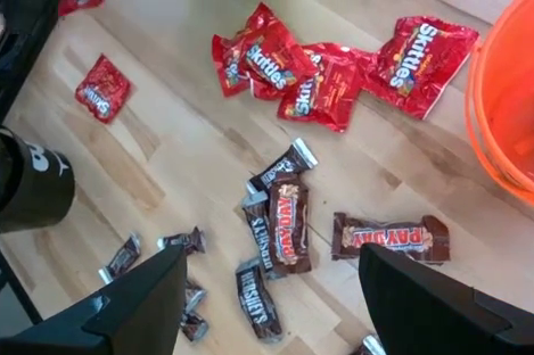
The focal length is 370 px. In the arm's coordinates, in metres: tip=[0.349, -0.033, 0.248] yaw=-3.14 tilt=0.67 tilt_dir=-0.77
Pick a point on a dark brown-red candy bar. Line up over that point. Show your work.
Dark brown-red candy bar: at (415, 238)
Spot straight below the gripper: (399, 242)
Offset right in the picture ≈ 0.015 m
Offset up in the picture ≈ 0.004 m
Picture right, in the arm's axes = (cos(yaw), sin(yaw)) = (cos(-3.14), sin(-3.14)) = (-1.000, -0.002)
Picture up, in the arm's axes = (-sin(yaw), cos(yaw)) = (0.002, -1.000)
Move = offset right · picture right + offset up · picture up = 0.015 · (-1.000, -0.002) + 0.004 · (0.002, -1.000) = (-0.015, -0.004) m
Goal = tip + move = (0.349, -0.033) + (-0.015, -0.004) = (0.334, -0.037) m
Length of the move = √((-0.015)² + (-0.004)²) = 0.016 m
Already lined up (within 0.02 m)? 0.016 < 0.02, so yes
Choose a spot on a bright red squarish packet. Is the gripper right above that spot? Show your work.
Bright red squarish packet: at (415, 66)
Spot straight below the gripper: (399, 242)
Offset right in the picture ≈ 0.020 m
Offset up in the picture ≈ 0.150 m
Picture right, in the arm's axes = (cos(yaw), sin(yaw)) = (cos(-3.14), sin(-3.14)) = (-1.000, -0.002)
Picture up, in the arm's axes = (-sin(yaw), cos(yaw)) = (0.002, -1.000)
Move = offset right · picture right + offset up · picture up = 0.020 · (-1.000, -0.002) + 0.150 · (0.002, -1.000) = (-0.020, -0.150) m
Goal = tip + move = (0.349, -0.033) + (-0.020, -0.150) = (0.329, -0.183) m
Length of the move = √((-0.020)² + (-0.150)²) = 0.151 m
Lined up (within 0.02 m)? 0.151 ≥ 0.02, so no
